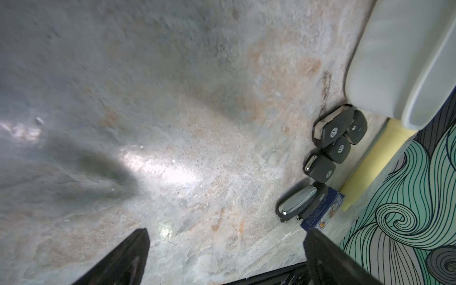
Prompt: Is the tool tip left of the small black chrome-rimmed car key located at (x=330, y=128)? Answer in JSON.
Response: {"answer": true}

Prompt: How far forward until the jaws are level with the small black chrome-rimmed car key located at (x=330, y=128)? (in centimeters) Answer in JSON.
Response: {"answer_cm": 11.0}

